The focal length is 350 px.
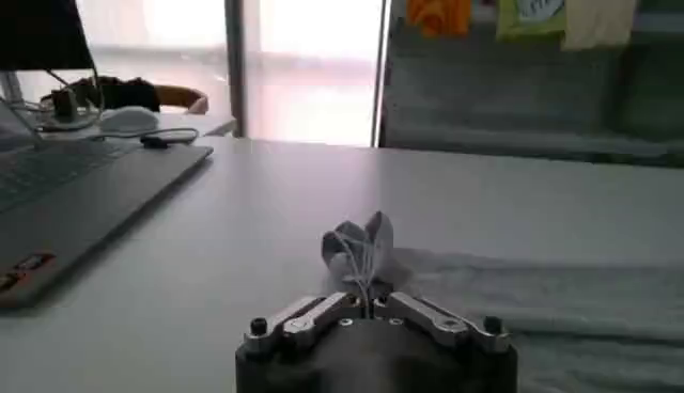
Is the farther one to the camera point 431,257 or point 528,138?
point 528,138

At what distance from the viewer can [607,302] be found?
0.248 meters

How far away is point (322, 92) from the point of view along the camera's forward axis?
1.692 metres

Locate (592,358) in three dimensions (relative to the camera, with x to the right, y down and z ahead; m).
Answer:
(0.141, 0.089, 0.197)

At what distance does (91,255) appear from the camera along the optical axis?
0.876 feet

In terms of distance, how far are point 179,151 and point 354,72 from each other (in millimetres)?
1285

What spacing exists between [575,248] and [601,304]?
0.296 ft

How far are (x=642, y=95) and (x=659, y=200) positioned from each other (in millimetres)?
1091

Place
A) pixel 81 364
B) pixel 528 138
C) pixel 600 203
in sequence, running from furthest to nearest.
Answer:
pixel 528 138, pixel 600 203, pixel 81 364

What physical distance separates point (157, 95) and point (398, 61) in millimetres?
1109

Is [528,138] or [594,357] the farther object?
[528,138]

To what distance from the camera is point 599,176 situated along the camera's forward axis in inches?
21.25

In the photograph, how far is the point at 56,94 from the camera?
0.682 m

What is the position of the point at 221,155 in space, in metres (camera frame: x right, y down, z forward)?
(-0.186, -0.070, 0.541)

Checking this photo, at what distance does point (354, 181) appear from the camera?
1.521ft

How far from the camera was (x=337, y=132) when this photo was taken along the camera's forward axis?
1.754 meters

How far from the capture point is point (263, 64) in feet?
5.531

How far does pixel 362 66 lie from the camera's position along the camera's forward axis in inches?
63.77

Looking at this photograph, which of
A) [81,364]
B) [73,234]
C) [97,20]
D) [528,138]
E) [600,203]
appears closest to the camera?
[81,364]

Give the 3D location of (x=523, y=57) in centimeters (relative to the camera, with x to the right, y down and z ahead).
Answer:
(70.8, -56.6, 137.6)

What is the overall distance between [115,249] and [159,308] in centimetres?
9.4

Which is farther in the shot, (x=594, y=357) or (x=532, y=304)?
(x=532, y=304)

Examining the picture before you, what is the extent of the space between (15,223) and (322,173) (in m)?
0.315
